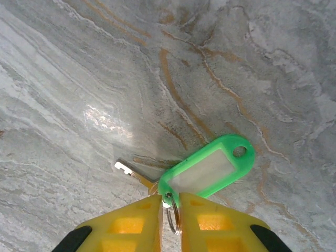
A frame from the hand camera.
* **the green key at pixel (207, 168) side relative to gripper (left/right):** right
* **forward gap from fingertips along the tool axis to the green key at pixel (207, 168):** 0.8 centimetres
